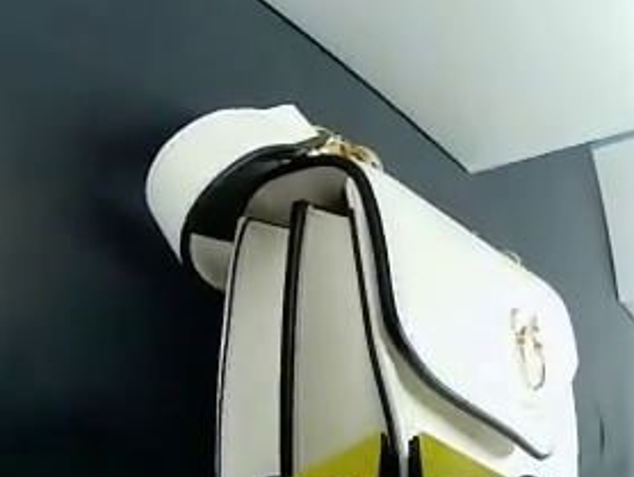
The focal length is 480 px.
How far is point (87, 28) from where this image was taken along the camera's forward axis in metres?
0.142

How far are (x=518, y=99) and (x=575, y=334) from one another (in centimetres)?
35.3

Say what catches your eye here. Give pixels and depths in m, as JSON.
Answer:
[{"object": "bag", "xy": [457, 306], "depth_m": 0.129}]

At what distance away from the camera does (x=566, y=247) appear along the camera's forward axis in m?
0.520

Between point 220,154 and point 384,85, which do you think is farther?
point 384,85

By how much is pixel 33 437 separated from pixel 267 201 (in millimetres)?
94

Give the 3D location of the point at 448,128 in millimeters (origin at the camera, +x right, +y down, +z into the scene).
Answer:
(77, -66, 276)

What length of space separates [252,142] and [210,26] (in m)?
0.076

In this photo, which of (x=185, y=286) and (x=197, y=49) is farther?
(x=197, y=49)

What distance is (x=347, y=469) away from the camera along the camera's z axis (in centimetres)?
9.0

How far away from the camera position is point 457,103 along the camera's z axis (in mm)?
252

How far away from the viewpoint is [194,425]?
14.1 centimetres

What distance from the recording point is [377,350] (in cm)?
10.9

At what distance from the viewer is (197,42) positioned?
177 mm

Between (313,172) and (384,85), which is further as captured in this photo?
(384,85)

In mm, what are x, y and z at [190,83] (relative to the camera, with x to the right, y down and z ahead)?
(-49, -58, 171)

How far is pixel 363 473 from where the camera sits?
8.8 centimetres

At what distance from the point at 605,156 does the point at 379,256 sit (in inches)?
35.89
